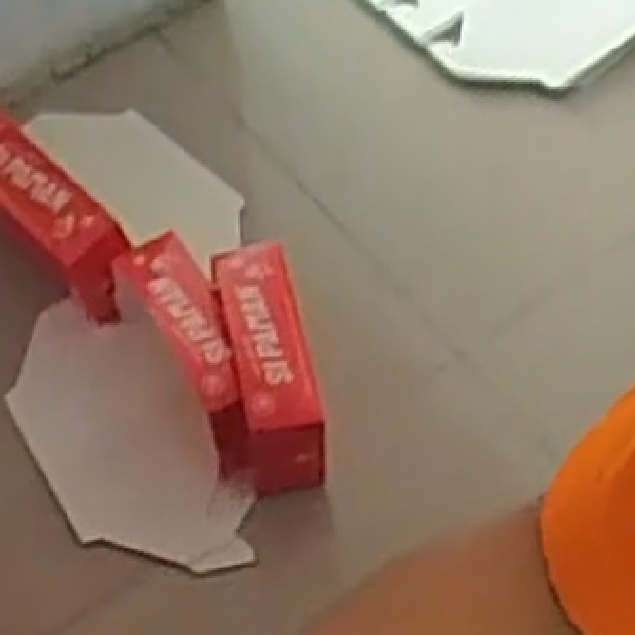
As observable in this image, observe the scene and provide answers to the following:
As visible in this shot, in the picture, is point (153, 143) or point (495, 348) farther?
point (153, 143)

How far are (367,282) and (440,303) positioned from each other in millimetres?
63

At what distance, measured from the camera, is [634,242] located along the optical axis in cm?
128.2

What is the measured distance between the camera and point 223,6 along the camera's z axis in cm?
144.4

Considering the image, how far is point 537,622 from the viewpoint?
14.86 inches

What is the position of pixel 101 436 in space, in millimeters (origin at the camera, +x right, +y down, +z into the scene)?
(-173, 95, 1190)

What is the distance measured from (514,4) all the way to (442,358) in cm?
34.5

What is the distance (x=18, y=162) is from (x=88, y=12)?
6.92 inches

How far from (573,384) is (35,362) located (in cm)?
44.2

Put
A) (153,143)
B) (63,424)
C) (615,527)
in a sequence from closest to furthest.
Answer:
(615,527) → (63,424) → (153,143)

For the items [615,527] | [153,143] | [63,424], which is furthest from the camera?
[153,143]

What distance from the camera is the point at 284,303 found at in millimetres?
1133

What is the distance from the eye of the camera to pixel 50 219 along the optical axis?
1.194m

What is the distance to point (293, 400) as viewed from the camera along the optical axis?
1117mm

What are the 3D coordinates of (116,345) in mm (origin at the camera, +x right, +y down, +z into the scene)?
(-166, 23, 1240)

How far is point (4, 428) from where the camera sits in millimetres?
1327

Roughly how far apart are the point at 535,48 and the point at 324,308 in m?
0.314

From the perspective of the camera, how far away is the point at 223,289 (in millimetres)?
1147

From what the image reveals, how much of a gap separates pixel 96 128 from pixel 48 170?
0.176m

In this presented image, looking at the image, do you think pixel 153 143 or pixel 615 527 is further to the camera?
pixel 153 143

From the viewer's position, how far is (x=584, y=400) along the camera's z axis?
1.242m

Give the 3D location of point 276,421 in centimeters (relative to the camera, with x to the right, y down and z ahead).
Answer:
(-3.1, 7.9, 112.6)

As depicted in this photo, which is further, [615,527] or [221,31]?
[221,31]
